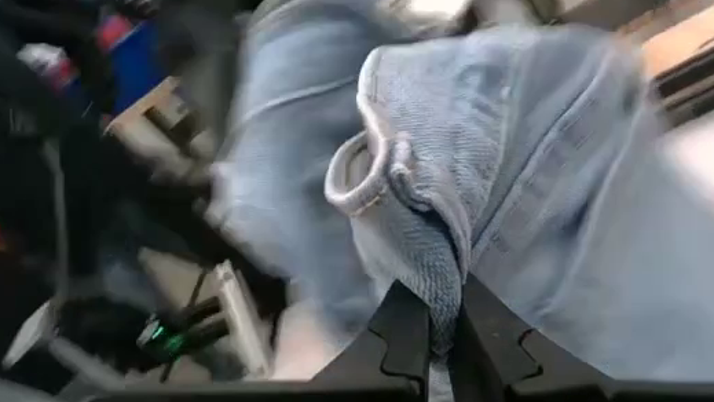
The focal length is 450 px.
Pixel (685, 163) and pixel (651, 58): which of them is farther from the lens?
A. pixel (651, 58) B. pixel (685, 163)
A
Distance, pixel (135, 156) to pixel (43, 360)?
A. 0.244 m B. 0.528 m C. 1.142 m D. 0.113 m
C
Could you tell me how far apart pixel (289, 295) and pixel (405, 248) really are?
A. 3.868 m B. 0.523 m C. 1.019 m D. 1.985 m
B
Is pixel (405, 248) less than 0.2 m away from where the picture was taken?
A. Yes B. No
A
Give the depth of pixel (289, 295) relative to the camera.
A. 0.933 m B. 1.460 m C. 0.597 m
C
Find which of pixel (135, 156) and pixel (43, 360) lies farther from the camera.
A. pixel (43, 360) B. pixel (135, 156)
A
